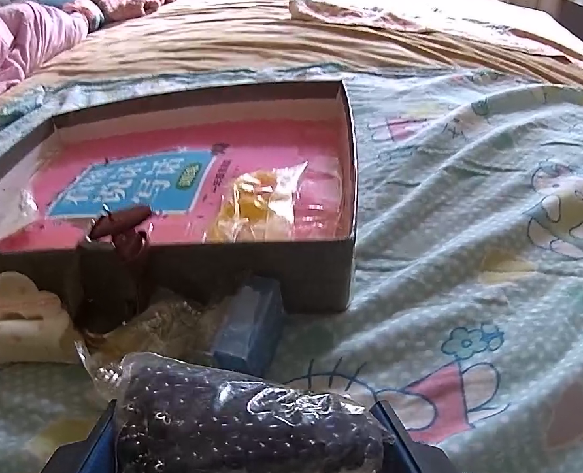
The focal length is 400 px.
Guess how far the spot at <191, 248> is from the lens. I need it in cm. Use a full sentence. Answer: The spot at <191, 248> appears at a camera distance of 16.3cm.
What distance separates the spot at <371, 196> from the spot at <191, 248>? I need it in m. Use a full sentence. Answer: The distance from the spot at <371, 196> to the spot at <191, 248> is 0.134m.
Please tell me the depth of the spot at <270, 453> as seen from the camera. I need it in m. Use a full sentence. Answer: From the lens, the spot at <270, 453> is about 0.082m away.
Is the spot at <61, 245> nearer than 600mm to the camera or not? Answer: Yes.
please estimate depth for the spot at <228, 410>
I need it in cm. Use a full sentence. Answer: The distance from the camera to the spot at <228, 410> is 9.2cm.
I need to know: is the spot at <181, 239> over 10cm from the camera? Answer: Yes.
